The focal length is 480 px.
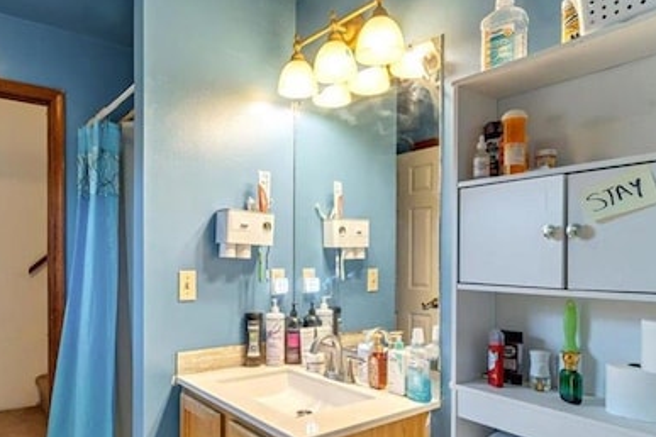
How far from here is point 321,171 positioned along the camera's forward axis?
207 cm

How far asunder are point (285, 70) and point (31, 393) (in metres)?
2.87

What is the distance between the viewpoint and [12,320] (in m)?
3.12

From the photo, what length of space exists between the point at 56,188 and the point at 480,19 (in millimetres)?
2151

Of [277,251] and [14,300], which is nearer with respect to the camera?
[277,251]

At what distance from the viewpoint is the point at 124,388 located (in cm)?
248

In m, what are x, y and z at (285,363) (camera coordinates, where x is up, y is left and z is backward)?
(-0.59, 0.18, -1.89)

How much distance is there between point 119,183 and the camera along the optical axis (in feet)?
7.75

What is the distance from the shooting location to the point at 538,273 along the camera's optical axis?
1.14 m

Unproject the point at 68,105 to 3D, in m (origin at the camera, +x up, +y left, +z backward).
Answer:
(0.60, 1.40, -2.55)

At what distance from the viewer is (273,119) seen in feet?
6.92

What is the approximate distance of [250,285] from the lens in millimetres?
1973

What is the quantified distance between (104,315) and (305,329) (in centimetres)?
108

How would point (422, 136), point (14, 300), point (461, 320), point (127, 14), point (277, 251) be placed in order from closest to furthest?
1. point (461, 320)
2. point (422, 136)
3. point (277, 251)
4. point (127, 14)
5. point (14, 300)

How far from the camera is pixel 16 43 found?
2404mm

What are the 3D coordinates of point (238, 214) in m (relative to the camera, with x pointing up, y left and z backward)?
(0.01, 0.35, -1.84)

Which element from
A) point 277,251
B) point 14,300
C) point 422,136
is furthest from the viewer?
point 14,300

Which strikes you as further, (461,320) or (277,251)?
(277,251)

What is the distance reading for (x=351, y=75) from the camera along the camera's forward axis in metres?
1.83

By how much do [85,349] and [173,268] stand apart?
0.86 meters

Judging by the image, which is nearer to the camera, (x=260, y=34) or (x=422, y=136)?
(x=422, y=136)

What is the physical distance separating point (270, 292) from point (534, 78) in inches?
49.5

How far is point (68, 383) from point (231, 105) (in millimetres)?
1600
